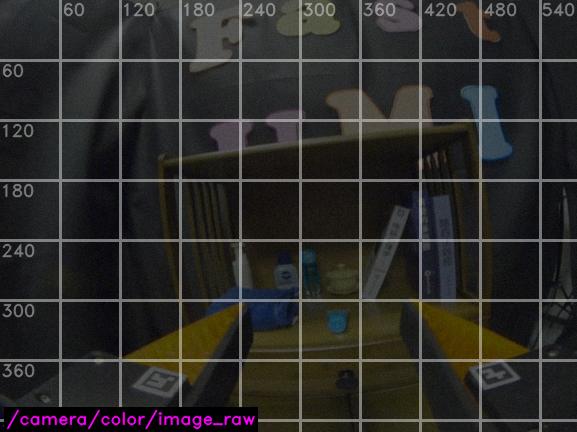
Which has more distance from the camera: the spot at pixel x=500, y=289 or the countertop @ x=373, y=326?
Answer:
The spot at pixel x=500, y=289.
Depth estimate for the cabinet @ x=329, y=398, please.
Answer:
Roughly 16.8 in.
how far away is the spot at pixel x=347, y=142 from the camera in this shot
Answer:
Roughly 18.2 in.
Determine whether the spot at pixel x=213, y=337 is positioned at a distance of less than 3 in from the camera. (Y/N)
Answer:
N.
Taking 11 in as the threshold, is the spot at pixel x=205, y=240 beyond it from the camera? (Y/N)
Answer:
Y.
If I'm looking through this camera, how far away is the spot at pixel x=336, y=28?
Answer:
Roughly 32.9 in.
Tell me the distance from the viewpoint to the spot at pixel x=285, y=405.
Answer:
Roughly 17.3 in.
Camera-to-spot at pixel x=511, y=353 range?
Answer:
Roughly 2.8 in.
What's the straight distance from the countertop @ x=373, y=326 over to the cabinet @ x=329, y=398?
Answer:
Roughly 7.1 in.
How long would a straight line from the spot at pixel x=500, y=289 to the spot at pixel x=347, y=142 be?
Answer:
Roughly 33.1 in.
